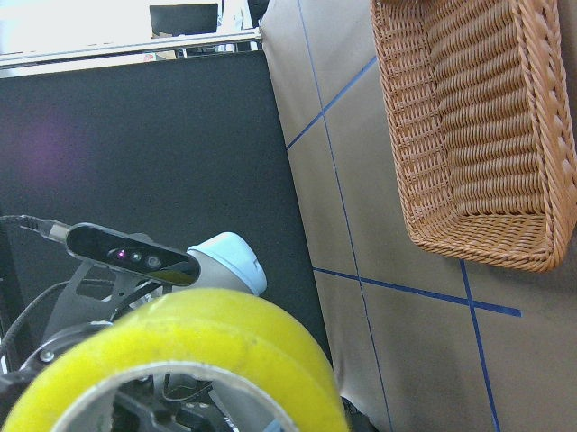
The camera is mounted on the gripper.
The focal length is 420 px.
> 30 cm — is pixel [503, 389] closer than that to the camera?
No.
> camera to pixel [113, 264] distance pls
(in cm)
Roughly 30.1 cm.
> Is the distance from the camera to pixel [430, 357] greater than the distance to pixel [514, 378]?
Yes.
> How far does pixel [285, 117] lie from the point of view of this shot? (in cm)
Roughly 130.2 cm.
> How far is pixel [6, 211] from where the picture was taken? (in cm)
Roughly 118.0 cm.
